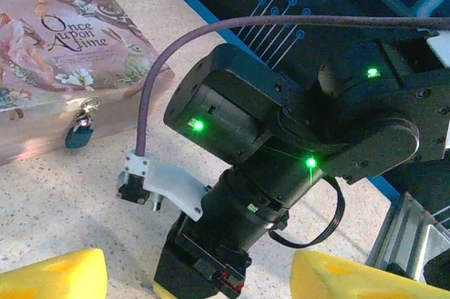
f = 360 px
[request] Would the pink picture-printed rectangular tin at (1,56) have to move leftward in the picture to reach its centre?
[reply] no
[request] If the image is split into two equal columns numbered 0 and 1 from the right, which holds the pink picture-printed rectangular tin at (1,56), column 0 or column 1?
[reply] column 1
